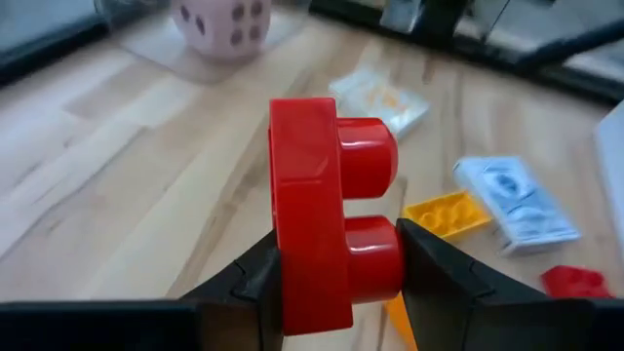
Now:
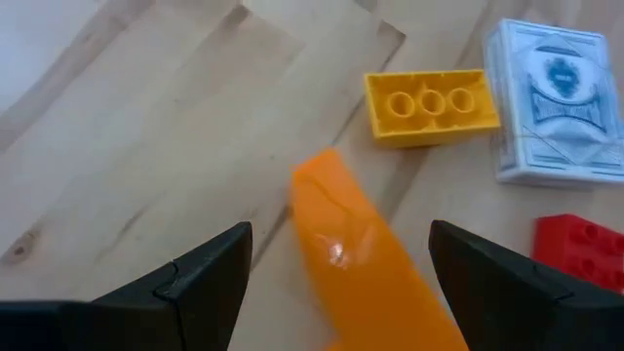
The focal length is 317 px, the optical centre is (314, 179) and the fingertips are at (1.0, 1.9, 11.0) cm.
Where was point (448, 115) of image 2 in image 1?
[458, 221]
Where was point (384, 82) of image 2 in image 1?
[415, 209]
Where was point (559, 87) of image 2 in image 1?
[509, 190]
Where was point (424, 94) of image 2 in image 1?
[439, 211]
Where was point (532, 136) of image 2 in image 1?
[511, 222]
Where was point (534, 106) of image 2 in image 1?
[501, 204]
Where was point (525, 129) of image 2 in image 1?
[504, 218]
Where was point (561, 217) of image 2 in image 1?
[555, 269]
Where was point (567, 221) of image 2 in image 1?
[560, 270]
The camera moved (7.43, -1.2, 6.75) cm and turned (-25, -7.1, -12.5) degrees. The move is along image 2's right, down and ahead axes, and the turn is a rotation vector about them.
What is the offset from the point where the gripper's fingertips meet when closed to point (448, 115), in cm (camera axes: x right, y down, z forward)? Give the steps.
In image 1: (458, 221)
Lens distortion: small
Without the rotation = (458, 221) rotated by (25, 7.1, 12.5) degrees = (514, 117)
Parallax in x = 514 - 448 = 66 px
Pixels from centre = 514 - 314 = 200 px
Depth = (focal length * move right - pixels from centre * move ahead) / parallax = (317 * 7.43 - 200 * 6.75) / 66 = (2355.31 - 1350) / 66 = 1005.31 / 66 = 15.2 cm
Right of the camera = (x - centre x) * depth / focal length = (448 - 314) * 15.2 / 317 = 6.4 cm
Down from the camera = (y - centre y) * depth / focal length = (115 - 179) * 15.2 / 317 = -3.1 cm
From the fingertips = (right, down, depth) - fingertips = (6.4, -3.1, 15.2) - (1.0, 1.9, 11.0) = (5.4, -5.0, 4.2) cm
Would the fingertips close on that exact spot? no
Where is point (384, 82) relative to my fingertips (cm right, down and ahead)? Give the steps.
In image 1: (415, 209)
Lens distortion: small
Without the rotation = (415, 209) rotated by (25, 7.1, 12.5) degrees = (472, 94)
Parallax in x = 472 - 384 = 88 px
Pixels from centre = 472 - 314 = 158 px
Depth = (focal length * move right - pixels from centre * move ahead) / parallax = (317 * 7.43 - 158 * 6.75) / 88 = (2355.31 - 1066.5) / 88 = 1288.81 / 88 = 14.6 cm
Right of the camera = (x - centre x) * depth / focal length = (384 - 314) * 14.6 / 317 = 3.2 cm
Down from the camera = (y - centre y) * depth / focal length = (82 - 179) * 14.6 / 317 = -4.5 cm
From the fingertips = (right, down, depth) - fingertips = (3.2, -4.5, 14.6) - (1.0, 1.9, 11.0) = (2.2, -6.4, 3.6) cm
Would the fingertips close on that exact spot? no
